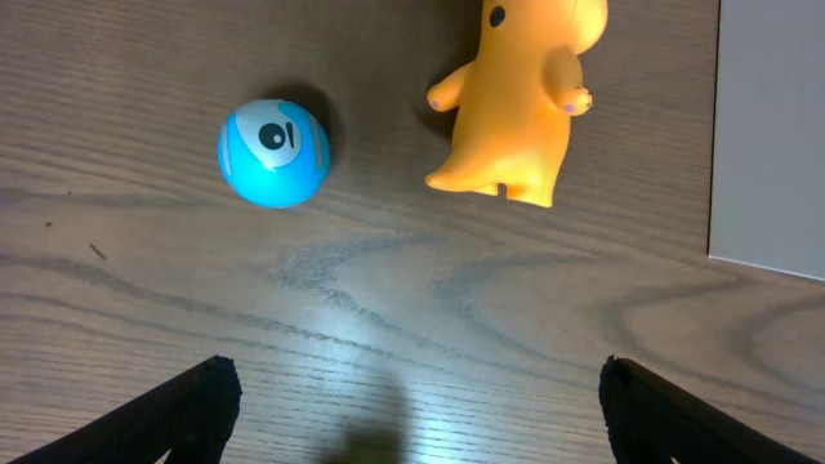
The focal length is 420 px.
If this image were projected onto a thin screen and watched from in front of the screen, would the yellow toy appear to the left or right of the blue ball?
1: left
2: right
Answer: 2
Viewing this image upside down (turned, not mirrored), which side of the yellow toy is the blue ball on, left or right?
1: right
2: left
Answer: 1
